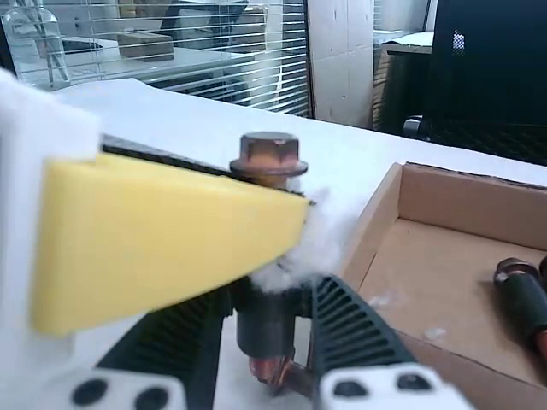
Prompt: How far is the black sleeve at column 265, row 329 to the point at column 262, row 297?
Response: Approx. 11 mm

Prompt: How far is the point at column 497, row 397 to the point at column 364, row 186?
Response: Approx. 213 mm

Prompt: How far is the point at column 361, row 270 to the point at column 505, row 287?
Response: Approx. 68 mm

